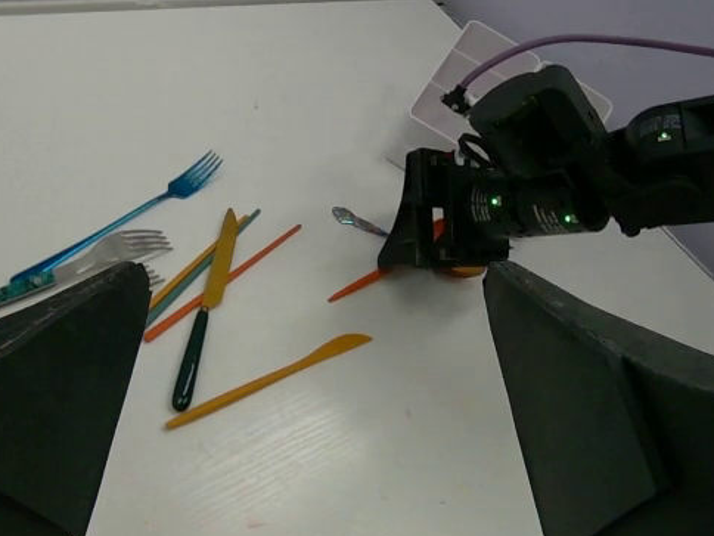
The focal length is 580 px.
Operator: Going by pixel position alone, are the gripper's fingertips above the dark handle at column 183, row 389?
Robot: Yes.
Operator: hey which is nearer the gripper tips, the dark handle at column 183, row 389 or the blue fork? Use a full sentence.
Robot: Of the two candidates, the dark handle at column 183, row 389 and the blue fork, the one nearest the TCP is the dark handle.
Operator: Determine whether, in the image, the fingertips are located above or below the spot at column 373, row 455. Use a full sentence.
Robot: In the image, the fingertips are above the spot at column 373, row 455.
